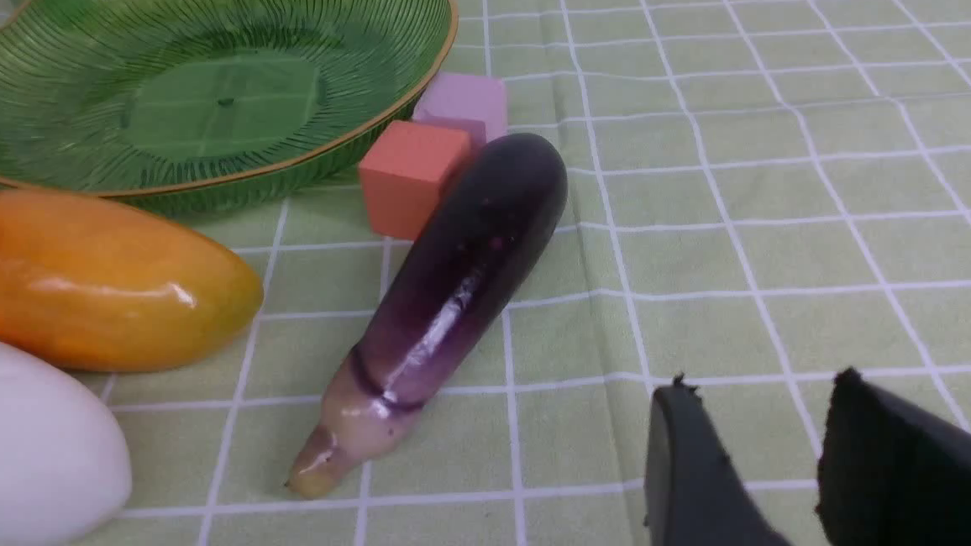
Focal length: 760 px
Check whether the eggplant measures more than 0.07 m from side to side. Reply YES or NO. NO
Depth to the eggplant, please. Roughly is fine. Approx. 0.26 m
